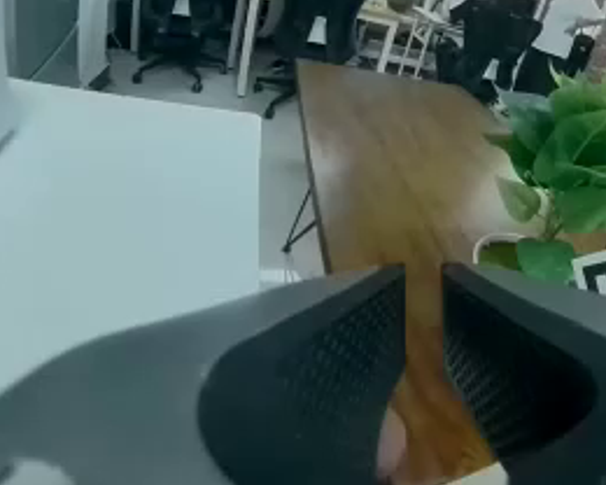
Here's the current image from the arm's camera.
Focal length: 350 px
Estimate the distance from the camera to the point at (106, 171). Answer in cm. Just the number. 46.8
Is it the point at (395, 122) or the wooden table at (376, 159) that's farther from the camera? point at (395, 122)
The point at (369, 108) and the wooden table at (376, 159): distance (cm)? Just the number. 23.2
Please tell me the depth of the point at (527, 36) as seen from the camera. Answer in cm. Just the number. 180.0
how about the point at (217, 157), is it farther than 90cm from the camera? no
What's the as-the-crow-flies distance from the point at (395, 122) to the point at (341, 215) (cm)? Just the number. 37.1
